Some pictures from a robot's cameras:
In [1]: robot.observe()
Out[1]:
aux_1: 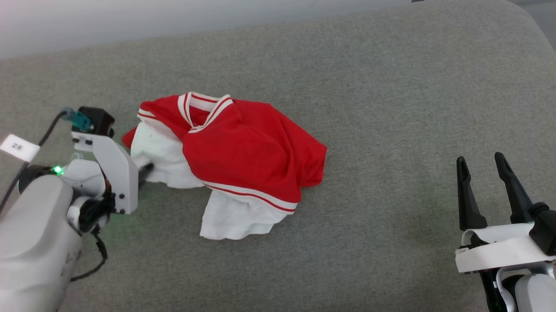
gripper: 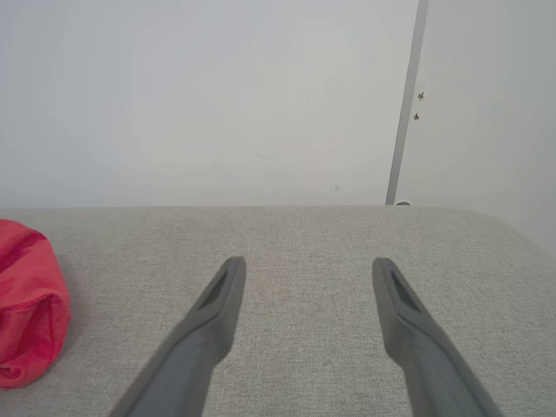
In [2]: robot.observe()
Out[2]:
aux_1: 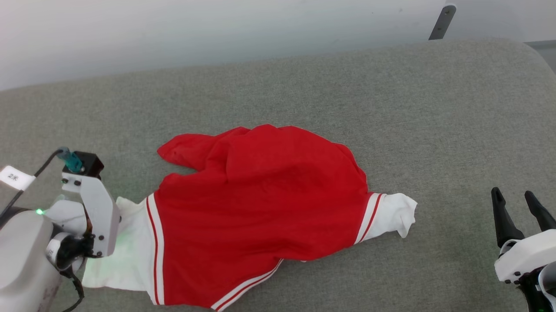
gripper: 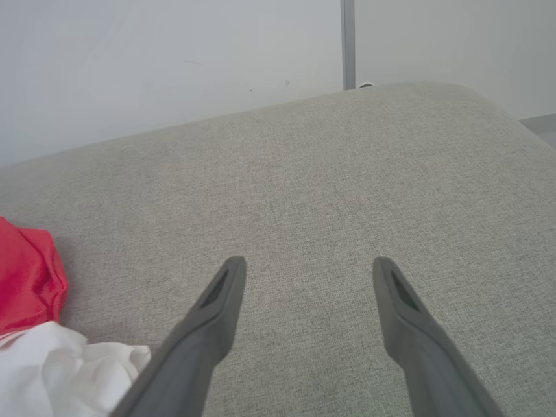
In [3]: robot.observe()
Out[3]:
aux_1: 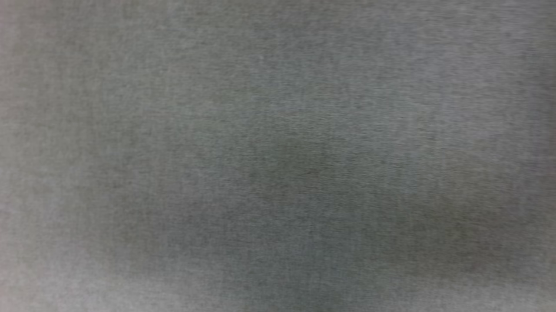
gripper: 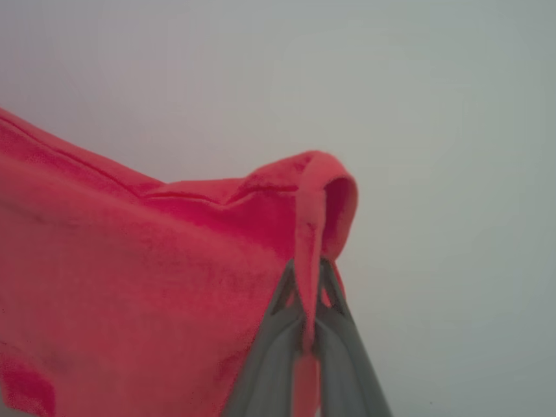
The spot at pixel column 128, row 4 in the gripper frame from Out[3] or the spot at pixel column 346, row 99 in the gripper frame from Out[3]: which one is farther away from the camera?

The spot at pixel column 128, row 4 in the gripper frame from Out[3] is the more distant one.

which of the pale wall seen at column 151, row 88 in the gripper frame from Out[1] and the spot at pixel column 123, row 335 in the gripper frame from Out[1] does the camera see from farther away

The pale wall seen at column 151, row 88 in the gripper frame from Out[1] is further.

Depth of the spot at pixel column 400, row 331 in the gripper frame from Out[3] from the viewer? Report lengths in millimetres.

The camera is 219 mm from the spot at pixel column 400, row 331 in the gripper frame from Out[3].

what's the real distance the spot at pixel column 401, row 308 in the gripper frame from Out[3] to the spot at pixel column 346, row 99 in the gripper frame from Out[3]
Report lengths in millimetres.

My estimate is 141 mm.

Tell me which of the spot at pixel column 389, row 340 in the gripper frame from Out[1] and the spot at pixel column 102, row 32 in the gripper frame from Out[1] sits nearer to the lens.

the spot at pixel column 389, row 340 in the gripper frame from Out[1]

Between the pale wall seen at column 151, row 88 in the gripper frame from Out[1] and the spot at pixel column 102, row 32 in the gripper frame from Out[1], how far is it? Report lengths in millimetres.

roughly 96 mm

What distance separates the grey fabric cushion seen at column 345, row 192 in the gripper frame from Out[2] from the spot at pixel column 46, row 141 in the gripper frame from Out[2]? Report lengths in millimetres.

Roughly 544 mm.

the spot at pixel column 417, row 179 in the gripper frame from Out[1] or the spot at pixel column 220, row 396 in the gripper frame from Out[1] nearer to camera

Should be the spot at pixel column 220, row 396 in the gripper frame from Out[1].

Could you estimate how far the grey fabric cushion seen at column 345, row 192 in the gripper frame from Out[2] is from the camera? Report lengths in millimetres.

That's 258 mm.

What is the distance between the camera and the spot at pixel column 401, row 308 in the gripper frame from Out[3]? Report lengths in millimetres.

210 mm or so.

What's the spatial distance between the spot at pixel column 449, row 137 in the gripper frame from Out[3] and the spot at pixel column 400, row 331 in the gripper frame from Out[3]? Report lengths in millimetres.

Around 136 mm, point to point.

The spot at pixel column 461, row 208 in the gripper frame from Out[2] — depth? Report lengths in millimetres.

231 mm.

